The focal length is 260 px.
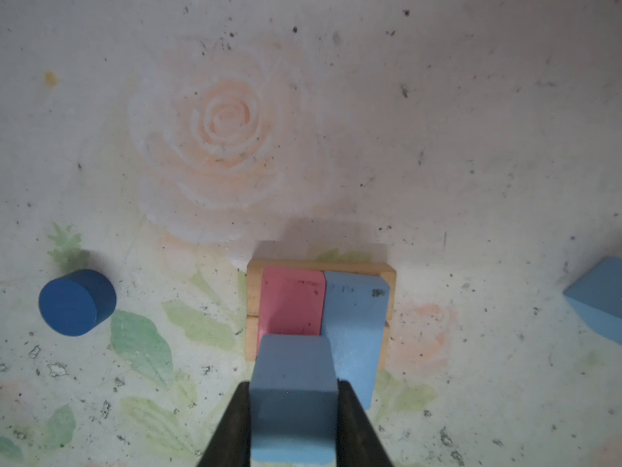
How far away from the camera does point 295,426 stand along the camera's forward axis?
0.08 meters

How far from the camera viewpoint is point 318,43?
12.8 cm

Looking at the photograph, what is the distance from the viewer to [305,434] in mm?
79

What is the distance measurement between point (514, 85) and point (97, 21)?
198mm

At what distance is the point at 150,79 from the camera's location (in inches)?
4.93

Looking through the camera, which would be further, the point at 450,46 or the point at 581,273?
the point at 581,273

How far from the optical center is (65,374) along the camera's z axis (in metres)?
0.14

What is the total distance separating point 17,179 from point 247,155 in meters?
0.12

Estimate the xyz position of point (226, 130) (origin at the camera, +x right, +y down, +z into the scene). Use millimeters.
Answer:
(-43, -47, 131)

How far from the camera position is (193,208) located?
0.444 ft

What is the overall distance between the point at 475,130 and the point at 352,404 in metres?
0.13

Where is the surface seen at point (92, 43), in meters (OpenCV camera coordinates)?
(-0.103, -0.084, 0.121)

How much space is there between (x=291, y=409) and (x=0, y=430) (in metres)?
0.22

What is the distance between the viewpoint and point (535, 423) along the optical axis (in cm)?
16.7

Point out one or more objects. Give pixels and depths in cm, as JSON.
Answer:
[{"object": "light blue cube", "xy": [292, 396], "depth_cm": 8.0}, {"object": "pink slab", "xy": [292, 302], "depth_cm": 11.5}, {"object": "blue slab", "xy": [352, 323], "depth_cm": 11.9}, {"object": "tower", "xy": [320, 267], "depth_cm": 13.1}]

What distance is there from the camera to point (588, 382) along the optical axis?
0.539 feet

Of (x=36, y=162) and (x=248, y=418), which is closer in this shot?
(x=248, y=418)

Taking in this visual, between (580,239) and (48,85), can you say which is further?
(580,239)
